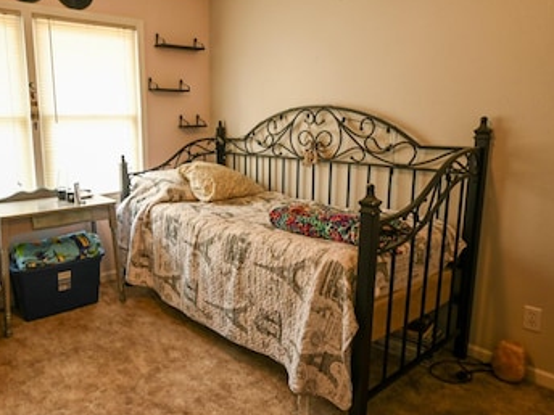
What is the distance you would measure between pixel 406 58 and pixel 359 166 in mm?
673

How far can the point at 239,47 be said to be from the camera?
3362 mm

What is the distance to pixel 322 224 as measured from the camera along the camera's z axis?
2014 millimetres

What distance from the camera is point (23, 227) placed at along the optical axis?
7.42ft

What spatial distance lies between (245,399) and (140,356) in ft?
2.09

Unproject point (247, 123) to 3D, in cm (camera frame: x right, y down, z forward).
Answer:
(-28, -70, 343)

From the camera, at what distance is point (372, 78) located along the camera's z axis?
8.67ft

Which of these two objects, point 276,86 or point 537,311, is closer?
point 537,311

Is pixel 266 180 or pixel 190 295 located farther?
pixel 266 180

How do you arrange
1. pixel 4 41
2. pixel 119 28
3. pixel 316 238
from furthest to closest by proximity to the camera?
1. pixel 119 28
2. pixel 4 41
3. pixel 316 238

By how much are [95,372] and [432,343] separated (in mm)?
1735

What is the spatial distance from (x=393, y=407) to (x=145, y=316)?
4.91ft

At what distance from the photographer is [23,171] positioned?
261 cm

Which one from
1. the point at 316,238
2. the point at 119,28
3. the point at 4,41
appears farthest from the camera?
the point at 119,28

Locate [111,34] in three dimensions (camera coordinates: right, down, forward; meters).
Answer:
(-1.28, -1.34, 2.95)

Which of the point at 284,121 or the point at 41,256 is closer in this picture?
the point at 41,256

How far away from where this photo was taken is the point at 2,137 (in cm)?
247

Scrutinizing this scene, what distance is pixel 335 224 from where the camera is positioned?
199cm

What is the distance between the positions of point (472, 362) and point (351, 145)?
1359 mm

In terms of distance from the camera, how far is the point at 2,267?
218 centimetres

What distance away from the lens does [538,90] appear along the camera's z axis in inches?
84.6

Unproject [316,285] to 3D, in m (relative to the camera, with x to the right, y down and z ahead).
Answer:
(0.13, 0.31, 1.75)

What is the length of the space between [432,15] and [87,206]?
2268mm
